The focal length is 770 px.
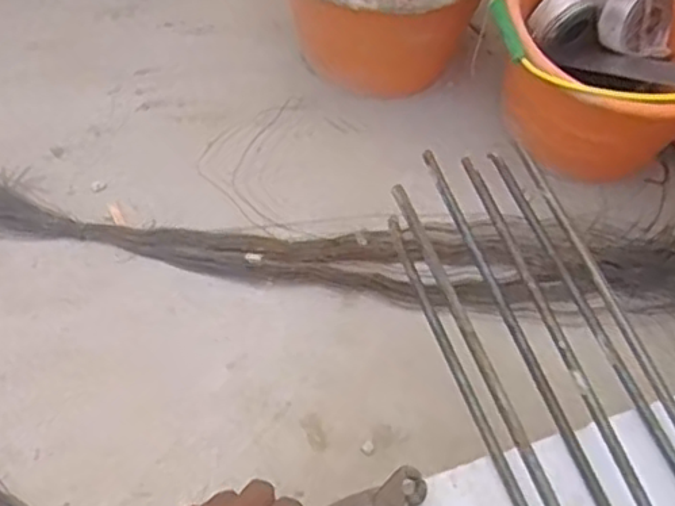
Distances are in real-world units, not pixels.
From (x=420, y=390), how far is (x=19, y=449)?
429 mm

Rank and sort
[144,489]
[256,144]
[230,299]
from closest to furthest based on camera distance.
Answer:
[144,489]
[230,299]
[256,144]

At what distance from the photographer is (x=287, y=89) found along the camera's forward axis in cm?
106.0

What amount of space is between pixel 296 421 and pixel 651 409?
0.37 meters

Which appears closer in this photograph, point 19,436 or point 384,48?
point 19,436

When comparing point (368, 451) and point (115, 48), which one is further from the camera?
point (115, 48)

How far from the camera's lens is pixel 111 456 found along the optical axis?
81.4 centimetres

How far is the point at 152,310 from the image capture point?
88.7 cm

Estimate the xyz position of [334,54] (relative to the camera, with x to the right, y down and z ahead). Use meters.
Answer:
(-0.004, -0.260, 1.010)

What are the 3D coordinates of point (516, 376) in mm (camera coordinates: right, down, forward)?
(196, 136, 842)

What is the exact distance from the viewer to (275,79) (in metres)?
1.08

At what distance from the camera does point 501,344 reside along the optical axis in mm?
859

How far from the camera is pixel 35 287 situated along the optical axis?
89.5 centimetres

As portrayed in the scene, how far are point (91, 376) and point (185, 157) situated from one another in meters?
0.30

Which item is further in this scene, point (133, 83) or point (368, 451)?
point (133, 83)

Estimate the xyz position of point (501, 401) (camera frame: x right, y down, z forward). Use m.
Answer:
(0.121, 0.109, 0.567)

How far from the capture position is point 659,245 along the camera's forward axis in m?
0.96

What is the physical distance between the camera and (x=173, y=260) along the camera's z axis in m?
0.92

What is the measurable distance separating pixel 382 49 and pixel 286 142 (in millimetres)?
175

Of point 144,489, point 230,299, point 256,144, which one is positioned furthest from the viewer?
point 256,144

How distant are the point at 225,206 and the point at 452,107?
312mm

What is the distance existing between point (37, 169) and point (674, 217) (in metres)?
0.82

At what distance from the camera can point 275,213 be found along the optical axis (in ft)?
3.12
